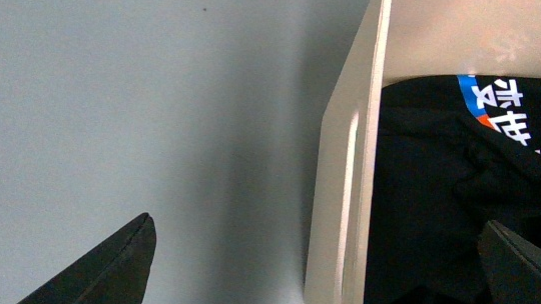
The gripper needs to line up with the dark garment @ column 509, row 156; what side-to-side move does that take? Measure in centimetres. Just the number. Use signs: + is right.
15
Tell me the along-axis distance from the gripper's tips to the dark garment @ column 509, row 156. Measure in centimetres. Just the number.
15
